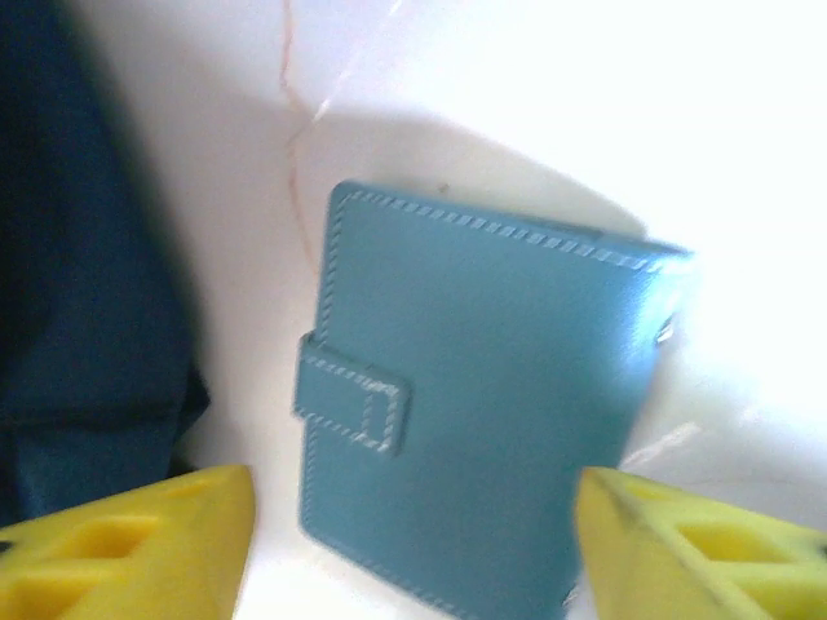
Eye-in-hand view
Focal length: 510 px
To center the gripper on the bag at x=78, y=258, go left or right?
left
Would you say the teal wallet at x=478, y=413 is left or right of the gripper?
right
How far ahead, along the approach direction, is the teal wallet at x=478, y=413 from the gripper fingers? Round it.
0.02 m
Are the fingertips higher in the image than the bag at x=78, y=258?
no
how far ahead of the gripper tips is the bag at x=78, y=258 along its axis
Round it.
0.05 m
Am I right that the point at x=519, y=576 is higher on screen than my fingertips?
no
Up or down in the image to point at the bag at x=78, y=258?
up
